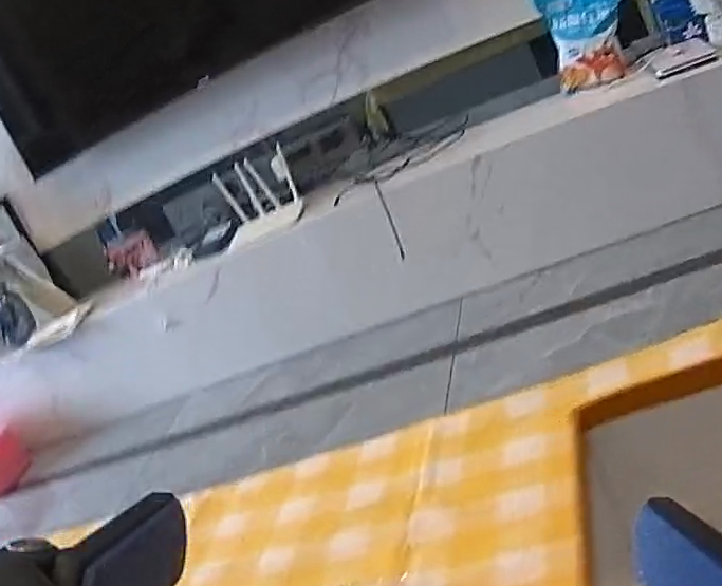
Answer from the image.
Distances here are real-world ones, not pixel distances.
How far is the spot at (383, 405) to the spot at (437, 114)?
0.76 m.

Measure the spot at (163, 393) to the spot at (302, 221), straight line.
0.66 m.

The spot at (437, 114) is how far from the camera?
1.90 m.

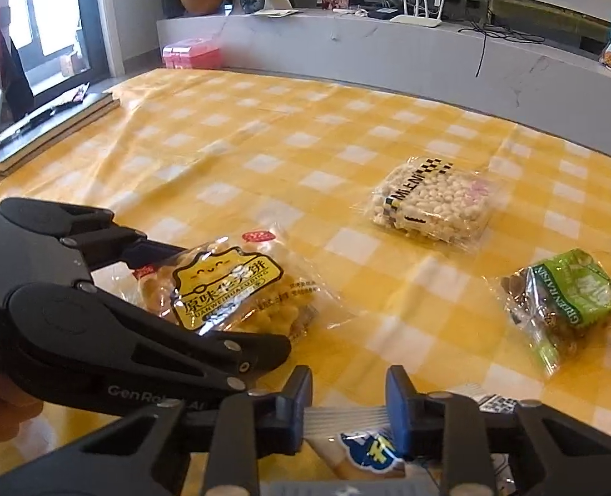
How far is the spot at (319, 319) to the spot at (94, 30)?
3.05 m.

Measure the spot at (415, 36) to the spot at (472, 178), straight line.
1.45 m.

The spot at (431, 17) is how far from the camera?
1.54 m.

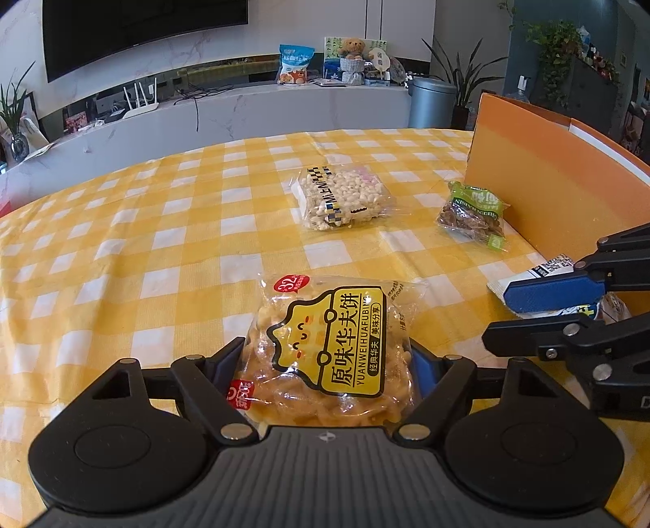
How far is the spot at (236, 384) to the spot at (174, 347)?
0.07 m.

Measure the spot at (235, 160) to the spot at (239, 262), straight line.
0.20 m.

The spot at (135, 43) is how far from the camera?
1.00 m.

